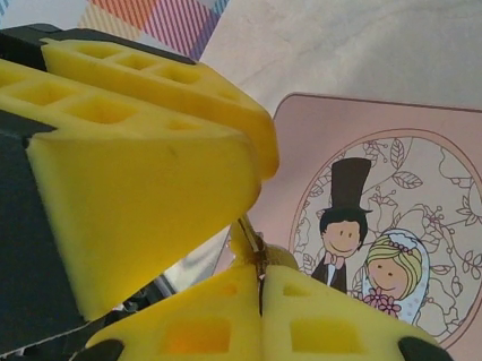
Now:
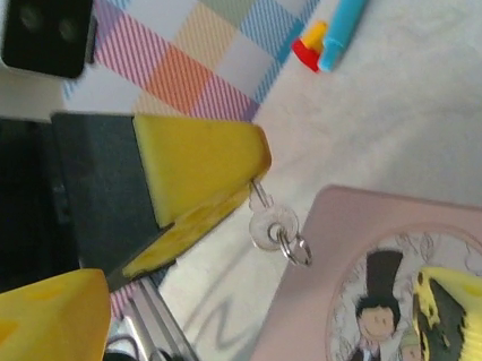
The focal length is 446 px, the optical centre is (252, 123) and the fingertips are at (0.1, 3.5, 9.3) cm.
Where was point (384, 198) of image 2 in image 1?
[351, 104]
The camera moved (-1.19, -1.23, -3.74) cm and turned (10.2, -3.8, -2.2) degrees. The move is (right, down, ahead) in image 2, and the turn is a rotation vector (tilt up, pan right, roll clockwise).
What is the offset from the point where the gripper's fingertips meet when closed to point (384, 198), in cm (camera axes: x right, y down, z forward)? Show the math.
Same point in image 1: (351, 104)
Lens distortion: small
Corrected for the turn = (351, 104) rotated by (-10.2, 3.8, 2.2) degrees = (383, 189)
Shift in y = 189 - 198 = -9 px, too small to triangulate
Depth ≈ 30.2 cm
Right of the camera = (x - centre x) × depth / focal length = (384 - 252) × 30.2 / 446 = 8.9 cm
Down from the camera = (y - centre y) × depth / focal length = (198 - 123) × 30.2 / 446 = 5.1 cm
Offset = (right, down, depth) - fingertips = (8.9, 5.1, 30.2) - (0.1, 3.5, 9.3) = (8.8, 1.6, 20.9) cm
Is that point where the fingertips would close? no
